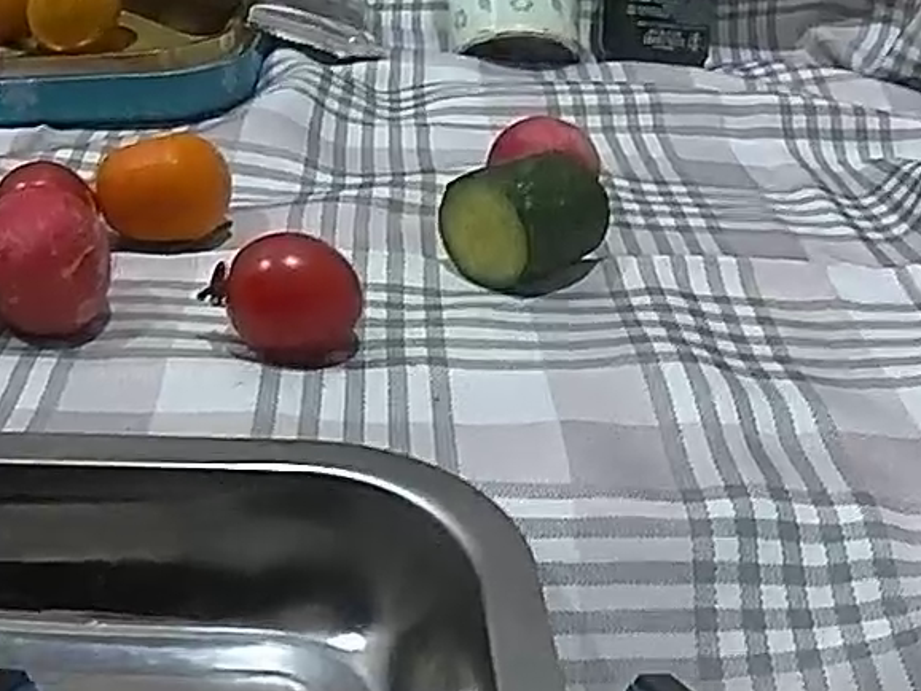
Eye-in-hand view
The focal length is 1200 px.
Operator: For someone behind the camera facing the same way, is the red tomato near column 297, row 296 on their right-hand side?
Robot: no
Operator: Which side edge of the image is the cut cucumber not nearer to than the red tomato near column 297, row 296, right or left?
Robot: left
